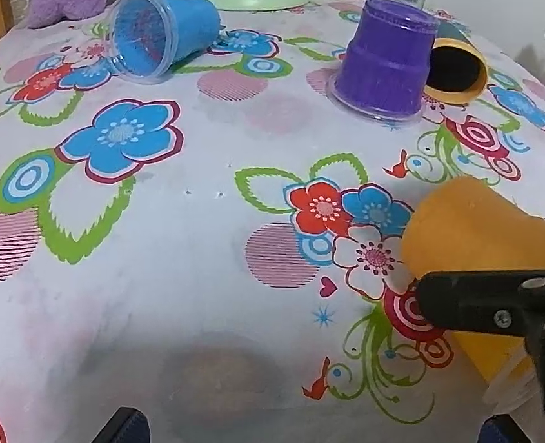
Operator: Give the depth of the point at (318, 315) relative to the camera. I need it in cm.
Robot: Its depth is about 16.1 cm.
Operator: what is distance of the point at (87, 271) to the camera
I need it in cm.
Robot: Maybe 17.0 cm.
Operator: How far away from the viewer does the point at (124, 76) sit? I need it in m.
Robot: Around 0.308 m.
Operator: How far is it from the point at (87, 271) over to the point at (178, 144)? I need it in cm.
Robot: Around 10.1 cm, point to point.
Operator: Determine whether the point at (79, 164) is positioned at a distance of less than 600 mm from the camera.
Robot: Yes
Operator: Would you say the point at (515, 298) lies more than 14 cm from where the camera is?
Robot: No
